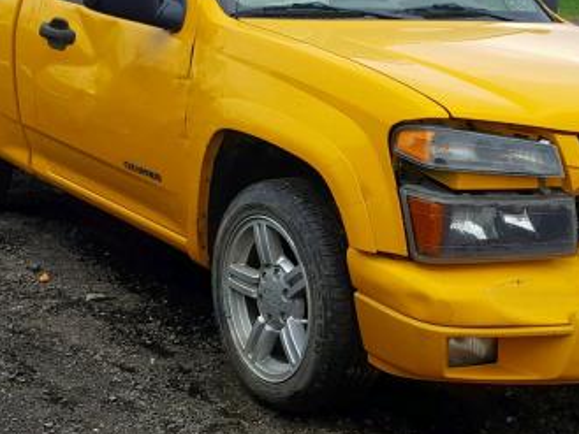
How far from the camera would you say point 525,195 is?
3471 millimetres

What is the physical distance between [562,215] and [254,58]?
1.21 metres

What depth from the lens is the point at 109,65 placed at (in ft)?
15.9

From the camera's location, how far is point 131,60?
4.70 meters

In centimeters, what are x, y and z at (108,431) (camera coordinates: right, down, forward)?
(-58, 69, 393)

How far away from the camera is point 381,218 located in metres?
3.50

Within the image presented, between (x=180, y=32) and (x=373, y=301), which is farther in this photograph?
(x=180, y=32)

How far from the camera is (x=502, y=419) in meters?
4.09

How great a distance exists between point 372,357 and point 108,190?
1852mm

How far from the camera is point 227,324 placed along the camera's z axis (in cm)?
427

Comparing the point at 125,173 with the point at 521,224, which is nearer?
the point at 521,224

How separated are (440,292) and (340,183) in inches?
18.7

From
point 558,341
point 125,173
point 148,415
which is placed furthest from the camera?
point 125,173

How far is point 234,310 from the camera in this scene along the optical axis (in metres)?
4.26

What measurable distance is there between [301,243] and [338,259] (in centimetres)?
14

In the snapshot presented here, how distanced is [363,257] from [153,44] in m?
1.47

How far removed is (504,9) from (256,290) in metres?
1.81

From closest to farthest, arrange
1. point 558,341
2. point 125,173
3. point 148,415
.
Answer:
point 558,341 < point 148,415 < point 125,173

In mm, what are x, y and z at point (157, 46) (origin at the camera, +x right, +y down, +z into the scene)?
(-498, -646, 4548)

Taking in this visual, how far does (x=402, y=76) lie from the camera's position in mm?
3610

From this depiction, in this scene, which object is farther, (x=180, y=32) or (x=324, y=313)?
(x=180, y=32)

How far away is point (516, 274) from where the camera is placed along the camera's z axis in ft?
11.3

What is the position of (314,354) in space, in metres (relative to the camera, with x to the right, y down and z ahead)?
(0.08, 0.43, 3.78)
